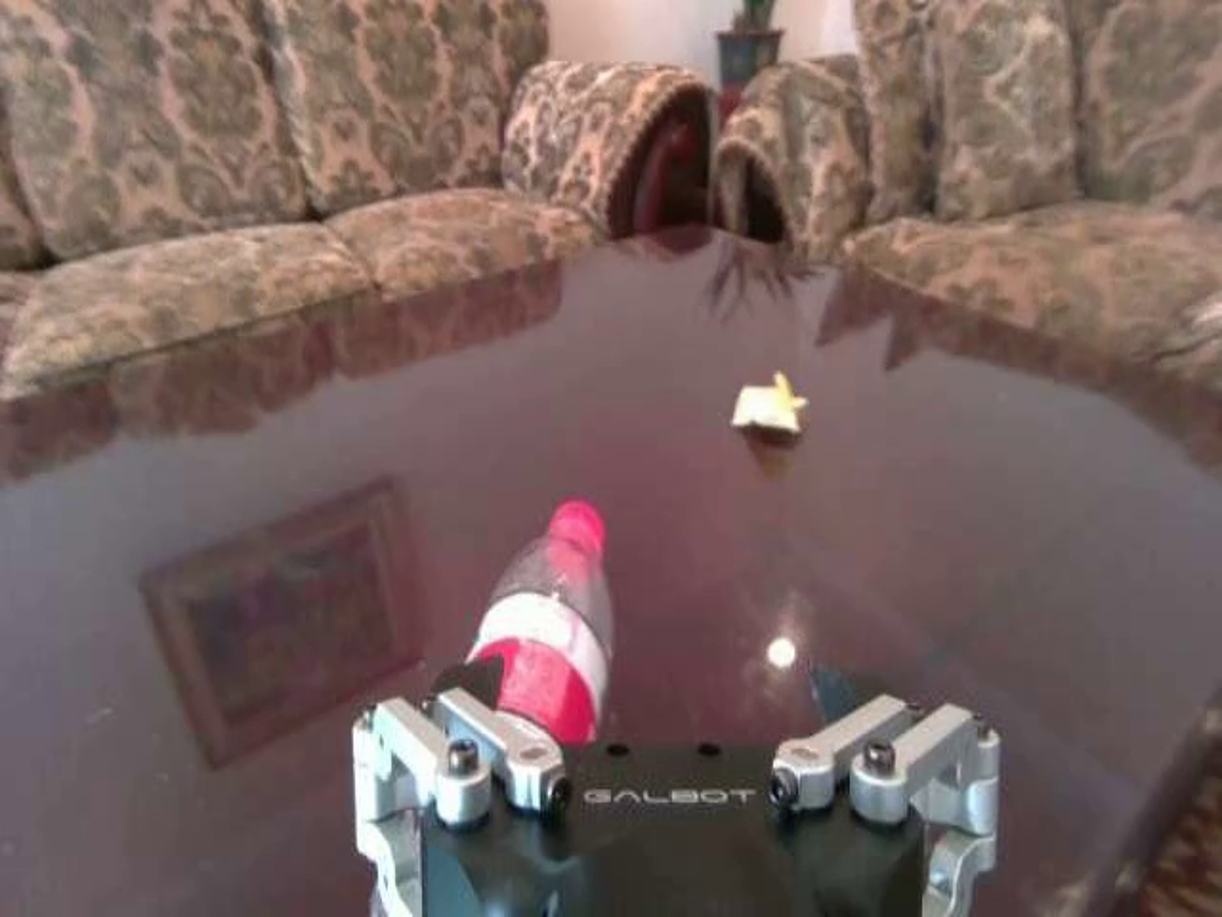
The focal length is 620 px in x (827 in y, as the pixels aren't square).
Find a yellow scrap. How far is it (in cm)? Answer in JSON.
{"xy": [768, 405], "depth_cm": 57.9}
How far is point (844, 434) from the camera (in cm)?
55.5
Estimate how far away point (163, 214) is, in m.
1.416
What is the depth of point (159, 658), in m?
0.387
